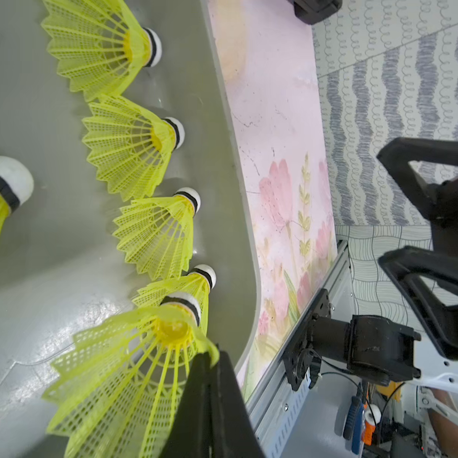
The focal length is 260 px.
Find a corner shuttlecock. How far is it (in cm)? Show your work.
Position in the image: (102, 46)
Opposite edges: (47, 50), (161, 50)
Apparent size = 161 - 47 = 114 px
Physical size: about 7.9 cm
Depth = focal length * physical size / apparent size = 260 * 7.9 / 114 = 18.0 cm
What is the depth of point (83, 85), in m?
0.173
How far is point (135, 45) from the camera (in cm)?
15.8
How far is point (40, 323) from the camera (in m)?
0.160
